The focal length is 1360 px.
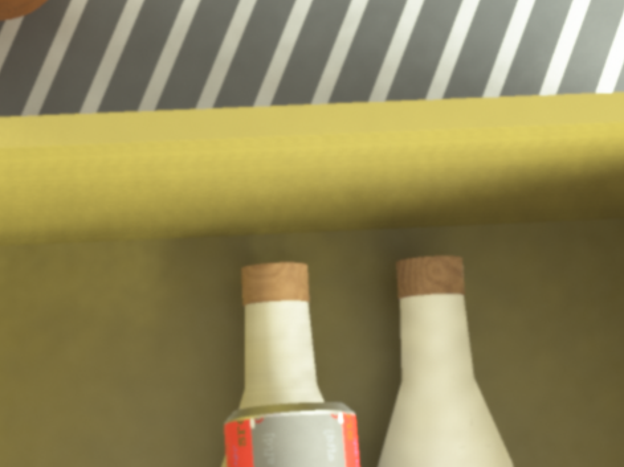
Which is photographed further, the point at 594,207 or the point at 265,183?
the point at 594,207

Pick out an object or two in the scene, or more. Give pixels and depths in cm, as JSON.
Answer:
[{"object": "bottle", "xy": [440, 412], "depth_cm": 59.3}]

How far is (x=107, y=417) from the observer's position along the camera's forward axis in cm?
63.0

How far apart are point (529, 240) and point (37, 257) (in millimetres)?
235

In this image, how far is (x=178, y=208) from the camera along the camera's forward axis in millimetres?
561

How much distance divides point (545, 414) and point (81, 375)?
219mm

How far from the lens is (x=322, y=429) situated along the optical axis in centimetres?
52.9

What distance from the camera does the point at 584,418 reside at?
0.650m

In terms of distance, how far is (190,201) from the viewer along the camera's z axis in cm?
54.6

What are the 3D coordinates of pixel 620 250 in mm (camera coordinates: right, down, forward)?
(148, 8, 663)

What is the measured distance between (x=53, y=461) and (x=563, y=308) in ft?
0.824

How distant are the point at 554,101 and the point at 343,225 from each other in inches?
8.08

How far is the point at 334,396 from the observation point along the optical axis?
2.103 ft

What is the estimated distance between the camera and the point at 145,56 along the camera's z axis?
66.0 centimetres

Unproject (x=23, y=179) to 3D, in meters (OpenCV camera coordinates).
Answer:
(-0.103, -0.019, 0.479)

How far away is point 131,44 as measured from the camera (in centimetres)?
66.0
